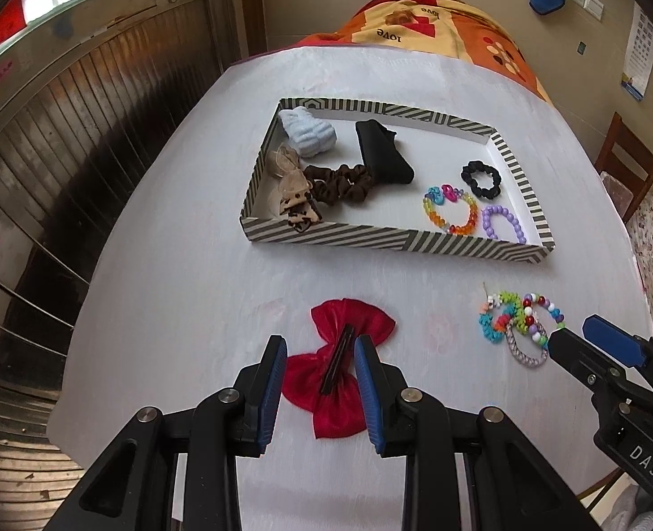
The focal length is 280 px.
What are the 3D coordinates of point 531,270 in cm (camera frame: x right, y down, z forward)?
(23.7, 0.4, 25.4)

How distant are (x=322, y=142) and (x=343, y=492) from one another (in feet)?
1.131

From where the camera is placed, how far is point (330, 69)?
41.0 cm

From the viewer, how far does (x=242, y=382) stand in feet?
0.277

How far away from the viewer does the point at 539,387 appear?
0.192 metres

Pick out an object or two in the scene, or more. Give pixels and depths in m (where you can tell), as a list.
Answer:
- purple bead bracelet (503, 223)
- black scrunchie (482, 179): 0.318 m
- brown scrunchie (342, 186): 0.267 m
- pale blue scrunchie (307, 134): 0.289 m
- red bow hair clip (337, 370): 0.190 m
- shallow tray (393, 240): 0.239 m

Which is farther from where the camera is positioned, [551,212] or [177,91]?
[177,91]

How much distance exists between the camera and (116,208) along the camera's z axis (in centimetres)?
37.1

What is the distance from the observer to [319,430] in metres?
0.173

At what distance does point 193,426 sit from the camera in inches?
2.36

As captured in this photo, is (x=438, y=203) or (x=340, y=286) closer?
(x=340, y=286)

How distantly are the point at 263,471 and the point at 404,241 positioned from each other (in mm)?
225

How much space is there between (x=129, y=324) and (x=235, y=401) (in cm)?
21.2

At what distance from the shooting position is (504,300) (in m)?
0.230

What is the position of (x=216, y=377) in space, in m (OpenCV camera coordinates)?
(-0.088, 0.090, 0.196)

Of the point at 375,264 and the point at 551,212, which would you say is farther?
the point at 551,212

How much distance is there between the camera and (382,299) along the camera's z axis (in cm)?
23.4

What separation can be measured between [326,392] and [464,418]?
0.127m
